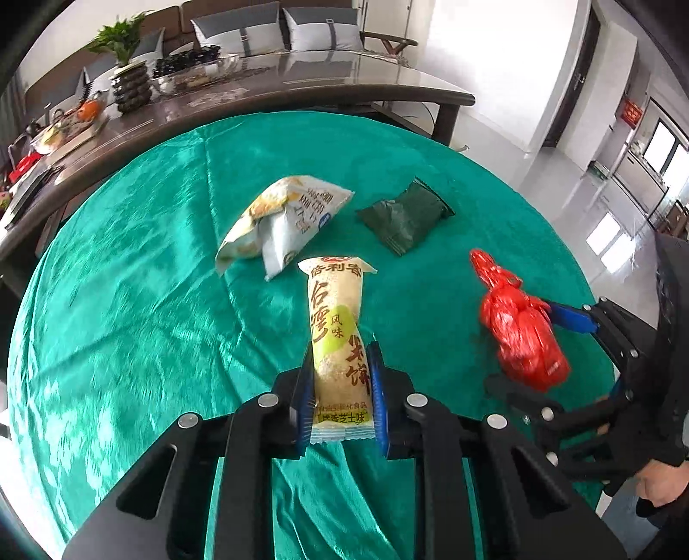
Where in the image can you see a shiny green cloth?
(128, 301)

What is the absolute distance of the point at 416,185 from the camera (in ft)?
0.76

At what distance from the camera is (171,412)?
0.12m

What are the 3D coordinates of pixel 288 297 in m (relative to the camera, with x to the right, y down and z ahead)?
(-0.036, 0.005, 0.168)

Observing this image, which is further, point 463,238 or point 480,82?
point 480,82

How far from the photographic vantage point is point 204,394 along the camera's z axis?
127mm

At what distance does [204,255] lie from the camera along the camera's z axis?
180 millimetres

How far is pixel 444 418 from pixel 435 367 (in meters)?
0.09

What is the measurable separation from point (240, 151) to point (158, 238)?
153 mm

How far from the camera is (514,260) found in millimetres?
210

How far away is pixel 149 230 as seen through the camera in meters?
0.19

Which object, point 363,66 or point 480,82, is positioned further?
point 480,82

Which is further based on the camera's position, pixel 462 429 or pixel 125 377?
pixel 125 377

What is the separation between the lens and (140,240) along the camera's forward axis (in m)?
0.18

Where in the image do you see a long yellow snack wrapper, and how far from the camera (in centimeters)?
[338, 336], 10.3 centimeters

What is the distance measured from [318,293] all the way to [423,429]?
7.5 cm

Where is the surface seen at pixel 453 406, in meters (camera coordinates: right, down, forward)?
(0.065, 0.069, 0.136)

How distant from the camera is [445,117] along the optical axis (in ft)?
1.97

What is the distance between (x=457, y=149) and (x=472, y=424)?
3.491 feet
